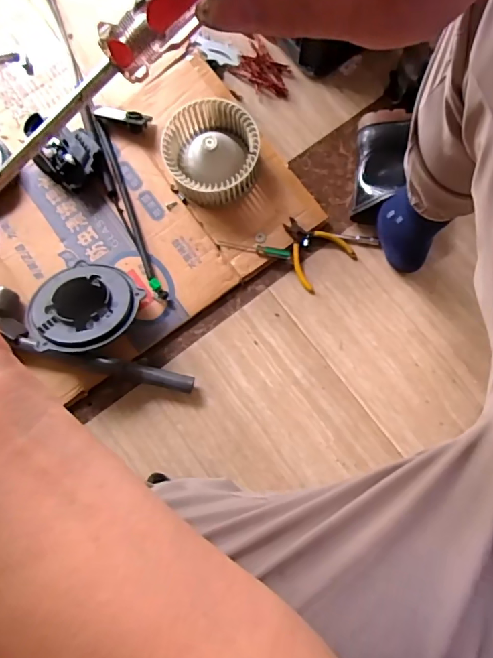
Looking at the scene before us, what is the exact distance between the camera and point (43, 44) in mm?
797

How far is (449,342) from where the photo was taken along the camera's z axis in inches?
27.73

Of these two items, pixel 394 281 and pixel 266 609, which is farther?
pixel 394 281

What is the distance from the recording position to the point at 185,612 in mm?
147

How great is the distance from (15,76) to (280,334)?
641 mm

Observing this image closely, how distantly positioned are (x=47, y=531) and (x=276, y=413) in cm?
57.2

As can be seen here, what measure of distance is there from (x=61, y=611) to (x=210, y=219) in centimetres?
64.9

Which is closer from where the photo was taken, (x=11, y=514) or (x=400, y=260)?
(x=11, y=514)

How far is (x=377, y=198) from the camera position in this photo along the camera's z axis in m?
0.689

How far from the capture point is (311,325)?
0.716 m

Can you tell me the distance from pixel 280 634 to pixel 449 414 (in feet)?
1.948

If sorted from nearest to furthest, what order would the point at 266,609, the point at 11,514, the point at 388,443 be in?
the point at 11,514, the point at 266,609, the point at 388,443

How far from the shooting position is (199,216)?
28.74 inches

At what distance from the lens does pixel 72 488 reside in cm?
14.8

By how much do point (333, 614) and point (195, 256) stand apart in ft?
1.888

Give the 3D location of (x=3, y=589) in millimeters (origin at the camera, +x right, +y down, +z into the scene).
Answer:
(-69, 75, 130)

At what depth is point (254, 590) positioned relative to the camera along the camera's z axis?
17.6cm

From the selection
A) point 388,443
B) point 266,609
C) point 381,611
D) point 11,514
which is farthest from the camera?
point 388,443

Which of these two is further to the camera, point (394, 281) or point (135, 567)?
point (394, 281)

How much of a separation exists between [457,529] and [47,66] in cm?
90.6

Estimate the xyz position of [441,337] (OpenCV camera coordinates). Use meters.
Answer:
(0.303, 0.013, 0.706)

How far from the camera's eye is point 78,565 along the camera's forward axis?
5.41 inches

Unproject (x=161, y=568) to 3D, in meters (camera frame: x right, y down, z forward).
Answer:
(-0.028, 0.079, 0.151)
